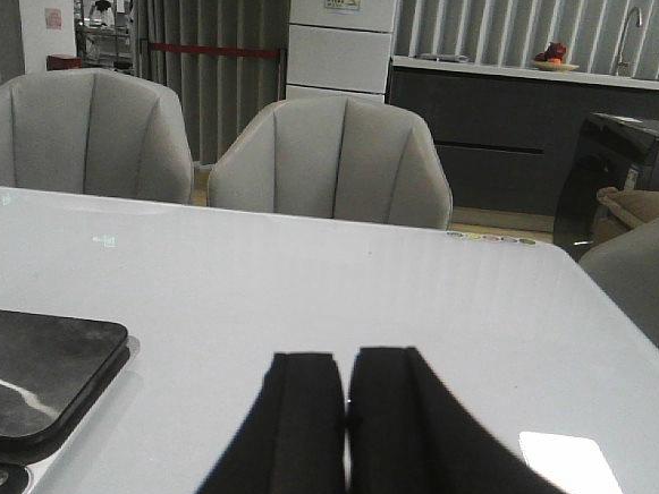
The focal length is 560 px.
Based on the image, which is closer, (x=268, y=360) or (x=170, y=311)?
(x=268, y=360)

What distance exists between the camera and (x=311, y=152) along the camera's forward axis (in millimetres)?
1168

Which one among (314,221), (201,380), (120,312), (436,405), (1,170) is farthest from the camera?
(1,170)

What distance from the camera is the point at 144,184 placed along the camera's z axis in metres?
1.130

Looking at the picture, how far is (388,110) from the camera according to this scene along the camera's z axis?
3.803 feet

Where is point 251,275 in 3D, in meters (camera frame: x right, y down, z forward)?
(-0.093, 0.034, 0.663)

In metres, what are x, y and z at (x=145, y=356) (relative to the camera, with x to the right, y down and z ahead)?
(-0.159, 0.095, 0.488)

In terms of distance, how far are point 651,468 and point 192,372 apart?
0.357 meters

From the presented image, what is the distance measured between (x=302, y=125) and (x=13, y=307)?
0.733 metres

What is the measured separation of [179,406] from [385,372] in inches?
13.77

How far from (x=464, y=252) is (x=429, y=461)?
73.5 centimetres

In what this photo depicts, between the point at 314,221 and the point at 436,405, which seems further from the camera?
the point at 314,221

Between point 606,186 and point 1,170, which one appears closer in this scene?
point 1,170

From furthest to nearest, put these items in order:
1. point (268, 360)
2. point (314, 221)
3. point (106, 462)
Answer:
point (314, 221), point (268, 360), point (106, 462)

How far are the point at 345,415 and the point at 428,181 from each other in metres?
0.977

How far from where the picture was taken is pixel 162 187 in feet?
3.607

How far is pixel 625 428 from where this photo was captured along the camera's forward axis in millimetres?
451

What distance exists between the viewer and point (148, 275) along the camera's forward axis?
64.3cm

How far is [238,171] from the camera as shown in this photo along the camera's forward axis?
3.634 feet

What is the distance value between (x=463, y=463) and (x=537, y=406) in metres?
0.430

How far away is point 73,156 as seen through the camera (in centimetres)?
117.9

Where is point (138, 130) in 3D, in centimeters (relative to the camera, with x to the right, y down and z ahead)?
(-38.9, -23.7, 114.4)

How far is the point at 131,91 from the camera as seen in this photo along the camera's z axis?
116.2 centimetres
